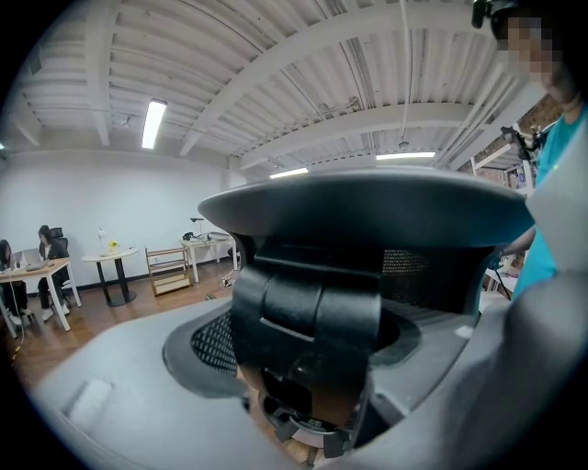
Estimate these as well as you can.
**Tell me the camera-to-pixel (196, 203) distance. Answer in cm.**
285cm

